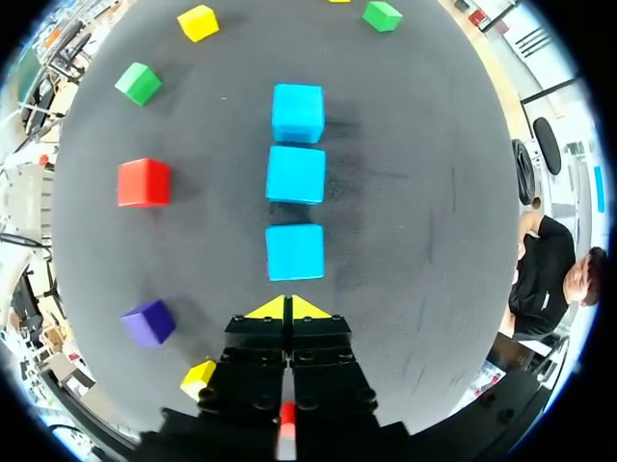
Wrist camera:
Which image half, left or right, should the arm drop a lid in so it shares a side with the purple cube at (150, 324)?

left

After rotating the image 360 degrees, is the blue cube at (294, 245) on the left or right of the purple cube at (150, 324)?

right

A caption banner slides in from one edge of the photo. From which edge, top or bottom, must it come to cover the purple cube at (150, 324) before the blue cube at (294, 245)?

bottom

